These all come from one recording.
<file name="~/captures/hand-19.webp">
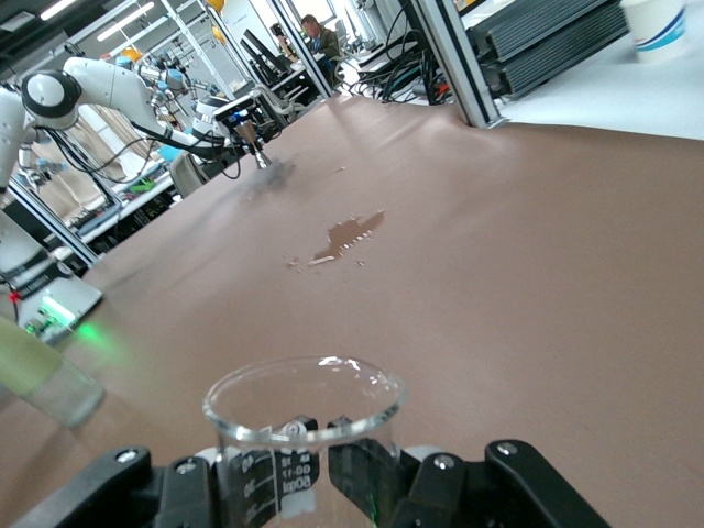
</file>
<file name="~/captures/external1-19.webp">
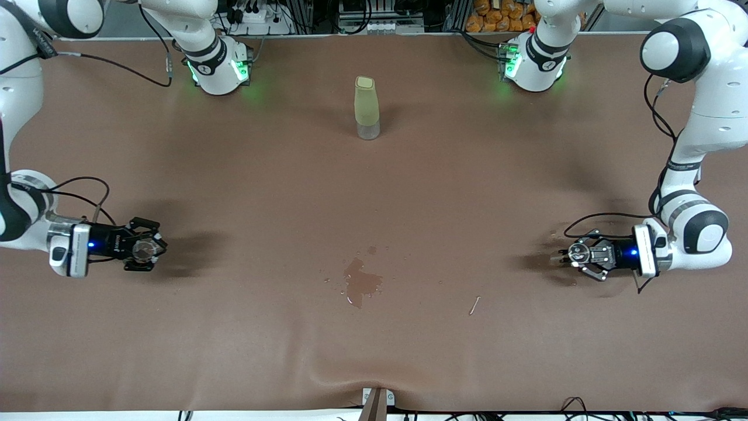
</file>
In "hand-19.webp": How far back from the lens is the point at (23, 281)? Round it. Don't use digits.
One hundred two centimetres

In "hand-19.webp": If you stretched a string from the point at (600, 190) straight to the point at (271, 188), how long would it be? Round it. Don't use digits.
Eighty-three centimetres

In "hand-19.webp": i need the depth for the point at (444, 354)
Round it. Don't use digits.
Thirty-seven centimetres

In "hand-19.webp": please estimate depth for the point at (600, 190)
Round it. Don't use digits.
Forty-two centimetres

